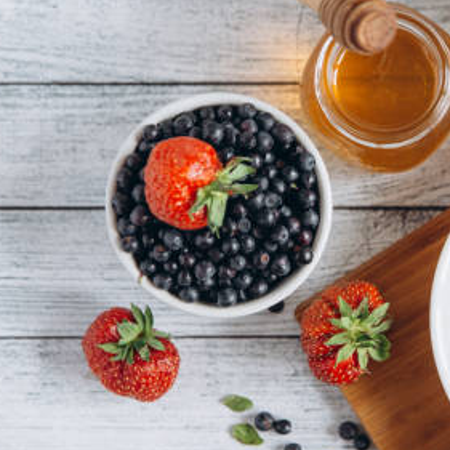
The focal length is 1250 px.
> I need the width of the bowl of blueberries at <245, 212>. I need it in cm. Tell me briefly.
I'd put it at 13.0 cm.
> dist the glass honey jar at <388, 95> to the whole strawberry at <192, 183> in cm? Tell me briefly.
They're about 14.5 cm apart.
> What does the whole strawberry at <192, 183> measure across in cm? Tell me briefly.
It measures about 5.0 cm.
